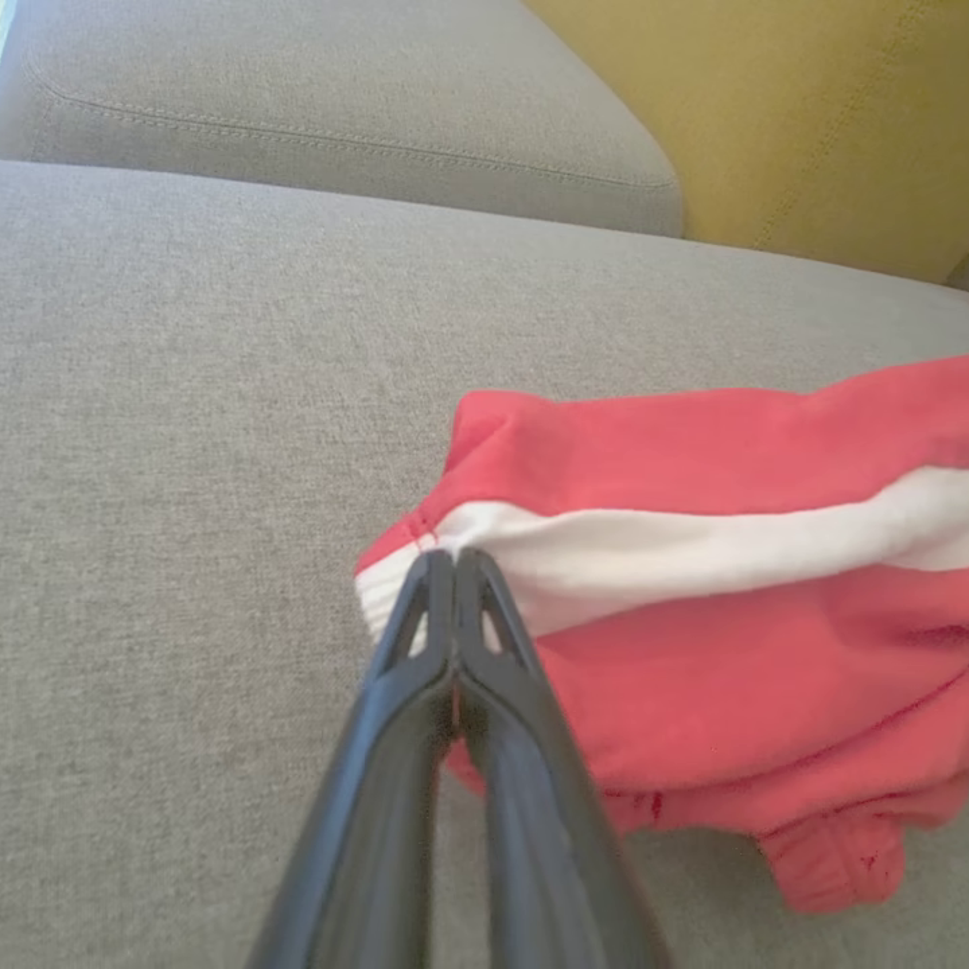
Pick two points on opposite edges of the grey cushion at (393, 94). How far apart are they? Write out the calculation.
Actual size ≈ 52.7 cm
Edge pixels: (6, 49), (638, 123)
Size in pixels = √((638 - 6)² + (123 - 49)²) = 636 px
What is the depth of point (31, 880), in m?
0.119
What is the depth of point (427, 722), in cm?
7.4
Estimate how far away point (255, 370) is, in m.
0.214
